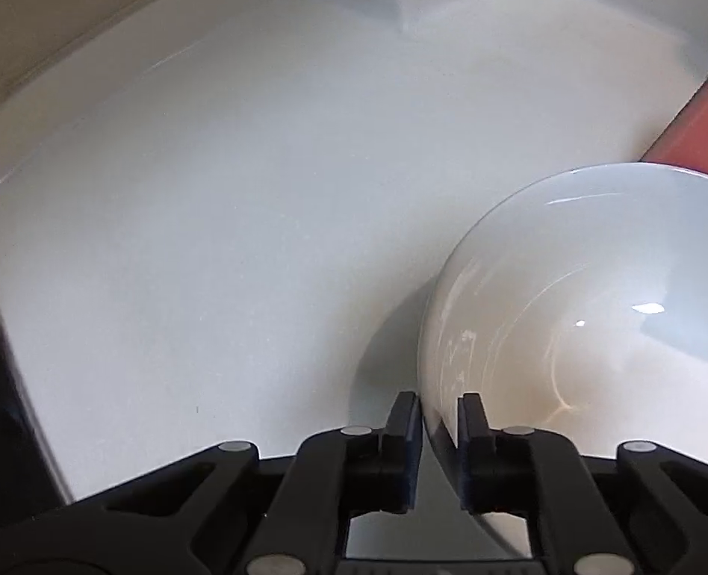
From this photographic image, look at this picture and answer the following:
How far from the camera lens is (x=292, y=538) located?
0.219 feet

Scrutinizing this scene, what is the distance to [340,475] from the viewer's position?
86 millimetres

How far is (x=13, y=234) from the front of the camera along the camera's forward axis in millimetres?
340

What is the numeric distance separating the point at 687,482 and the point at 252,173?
288 mm

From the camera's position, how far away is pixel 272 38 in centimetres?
40.1

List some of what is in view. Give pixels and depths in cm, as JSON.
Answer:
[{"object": "white counter", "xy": [234, 161], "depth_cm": 32.8}, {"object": "white bowl", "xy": [653, 341], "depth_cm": 18.3}]

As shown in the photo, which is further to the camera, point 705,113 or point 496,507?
point 705,113

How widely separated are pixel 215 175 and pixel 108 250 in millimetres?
78

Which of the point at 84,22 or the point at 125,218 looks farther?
the point at 84,22

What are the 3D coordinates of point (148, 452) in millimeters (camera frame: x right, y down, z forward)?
(-95, 74, 236)

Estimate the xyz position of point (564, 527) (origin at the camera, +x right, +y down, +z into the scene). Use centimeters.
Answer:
(2.6, 3.2, 6.4)

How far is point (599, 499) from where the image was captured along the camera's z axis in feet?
0.230

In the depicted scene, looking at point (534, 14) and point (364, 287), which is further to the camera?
point (534, 14)

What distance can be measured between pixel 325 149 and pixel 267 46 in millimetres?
138

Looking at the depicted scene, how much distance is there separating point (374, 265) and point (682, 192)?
0.147 metres

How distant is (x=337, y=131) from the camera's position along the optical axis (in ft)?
1.070

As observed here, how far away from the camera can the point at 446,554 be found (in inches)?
7.48

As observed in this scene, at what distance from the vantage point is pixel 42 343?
0.283 metres
